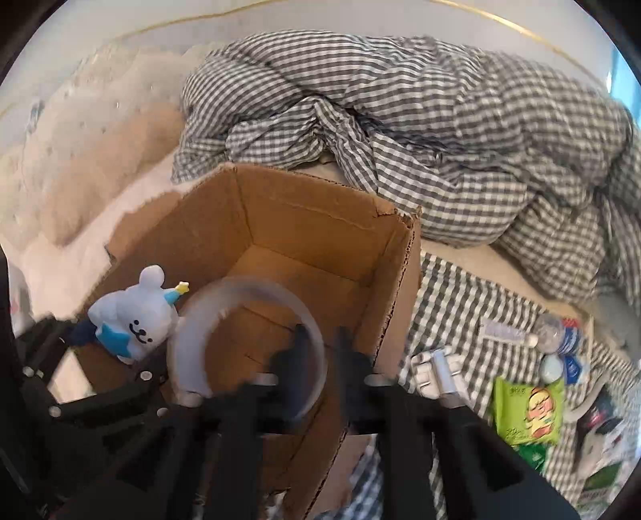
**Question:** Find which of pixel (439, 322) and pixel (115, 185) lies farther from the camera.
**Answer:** Pixel (115, 185).

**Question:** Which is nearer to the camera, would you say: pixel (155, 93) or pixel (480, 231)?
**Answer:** Pixel (480, 231).

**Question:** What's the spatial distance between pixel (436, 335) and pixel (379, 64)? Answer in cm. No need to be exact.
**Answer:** 43 centimetres.

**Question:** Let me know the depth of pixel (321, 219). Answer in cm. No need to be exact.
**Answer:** 28 centimetres.

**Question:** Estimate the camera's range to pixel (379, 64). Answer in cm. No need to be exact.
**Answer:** 30 centimetres.

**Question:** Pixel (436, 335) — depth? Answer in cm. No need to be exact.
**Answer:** 29 centimetres.

